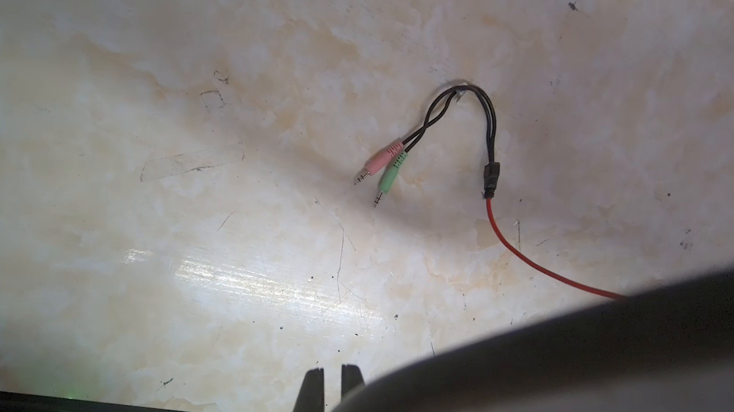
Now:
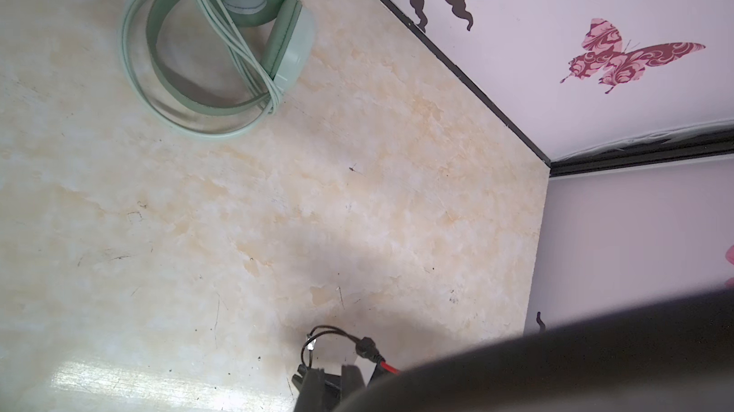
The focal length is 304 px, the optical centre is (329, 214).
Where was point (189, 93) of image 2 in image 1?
out of view
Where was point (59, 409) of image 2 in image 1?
[151, 367]
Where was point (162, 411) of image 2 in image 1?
[274, 375]
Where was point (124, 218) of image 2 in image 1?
[196, 101]
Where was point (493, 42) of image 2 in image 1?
out of view
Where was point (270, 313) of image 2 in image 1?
[414, 257]
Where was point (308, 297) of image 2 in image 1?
[470, 235]
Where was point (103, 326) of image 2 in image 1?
[188, 269]
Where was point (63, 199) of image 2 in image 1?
[99, 66]
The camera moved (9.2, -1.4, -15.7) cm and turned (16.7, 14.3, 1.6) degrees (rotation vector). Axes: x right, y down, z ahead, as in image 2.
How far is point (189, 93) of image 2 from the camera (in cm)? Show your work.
Match in image 1: out of view, so can't triangulate
Estimated depth ≈ 38.0 cm
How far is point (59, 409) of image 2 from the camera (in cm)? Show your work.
Match in image 1: (151, 367)
Lens distortion: small, but non-square pixels can throw off triangulation
Estimated depth ≈ 30.8 cm
